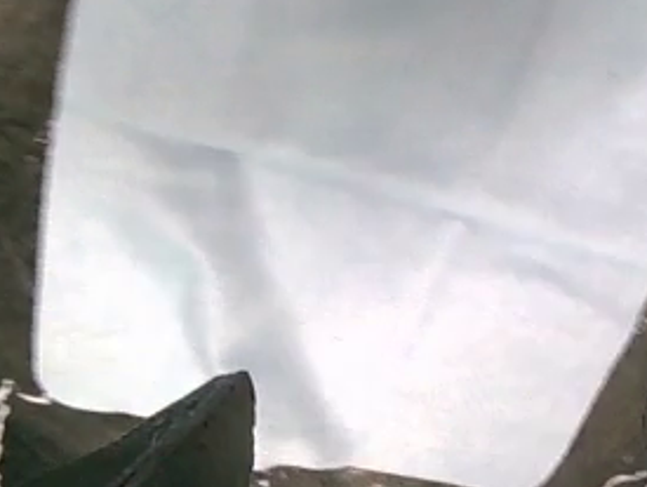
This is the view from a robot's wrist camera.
Estimate how far from the lens the cloth seen at 387,175 is. In cm, please. A rough figure will do. Leave out the unit.

20

Estimate how far from the lens the point at 629,205 is. In cm, please. A rough figure will do. Leave out the unit.

20

Estimate how far from the lens the point at 12,415 is. In cm, please. A rough figure will do. Leave out the unit.

22

